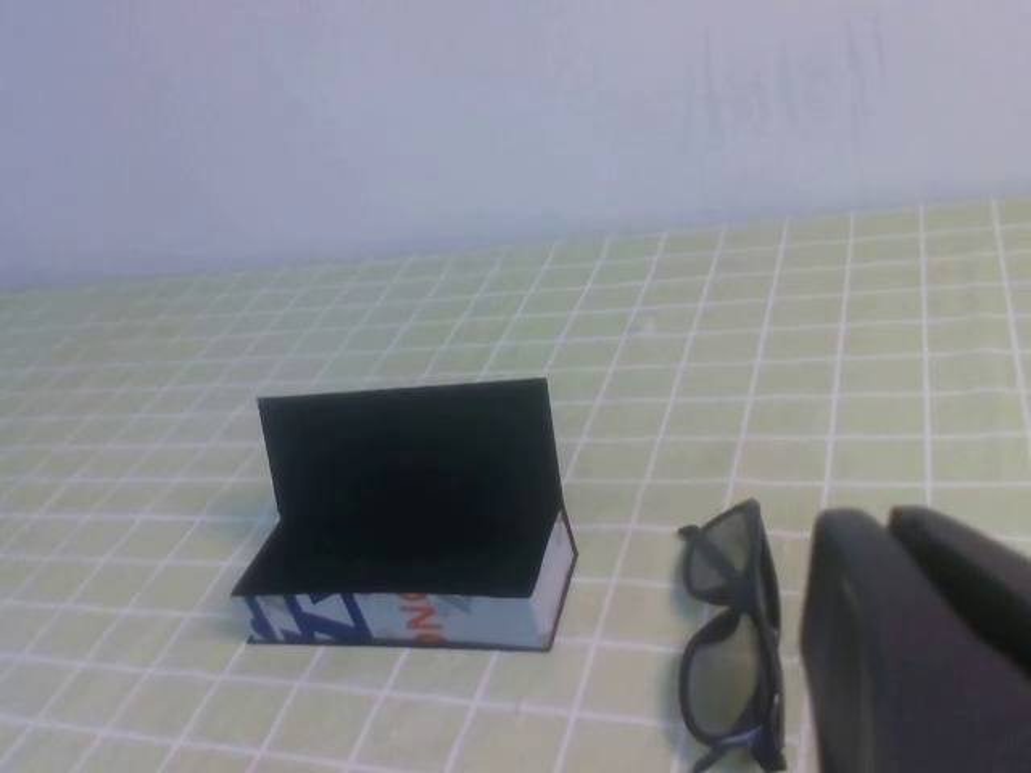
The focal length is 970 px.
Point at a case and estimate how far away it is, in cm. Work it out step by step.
Position in the image: (409, 509)
Opposite edges: (277, 507), (567, 516)
Apparent size = √((567 − 277)² + (516 − 507)²) = 290 px
Actual size ≈ 16.2 cm
Depth = focal length × actual size ÷ apparent size = 970 × 16.2 ÷ 290 = 54.2 cm
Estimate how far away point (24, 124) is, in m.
0.947
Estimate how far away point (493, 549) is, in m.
0.483
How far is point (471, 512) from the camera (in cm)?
49.9
